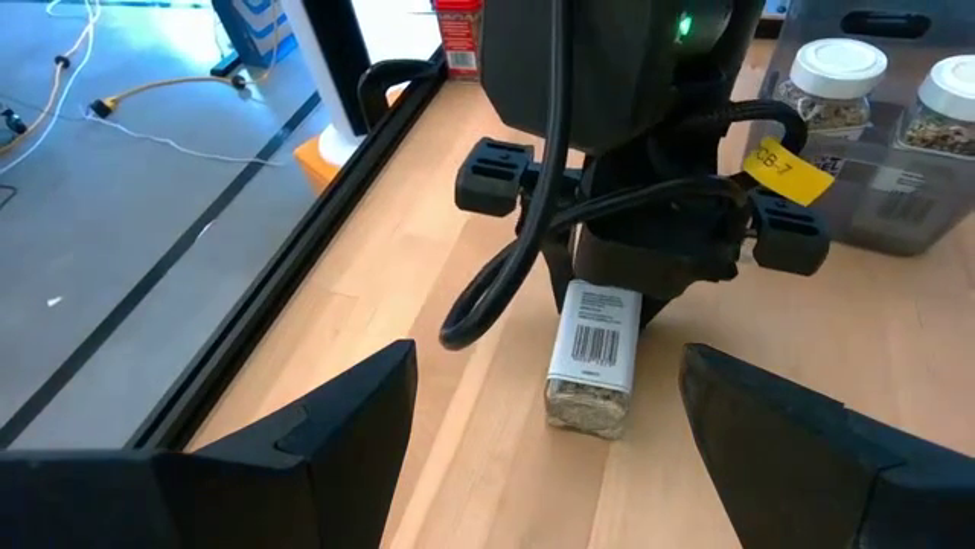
<question>Which way to the white lid at (838, 66) from the tool tip, left or right?</question>
<answer>right</answer>
<question>For alignment with the white barcode label at (594, 356), would you move the gripper left or right?</question>
<answer>I'd say right.</answer>
<question>In the gripper frame, how far must I translate up or down so I'm aligned with the white lid at (838, 66) in cm?</question>
<answer>7.4 centimeters up in the wrist view.</answer>
<question>How far ahead of the fingertips, along the approach axis, is the white barcode label at (594, 356) in cm?</question>
<answer>Roughly 12.9 centimeters.</answer>
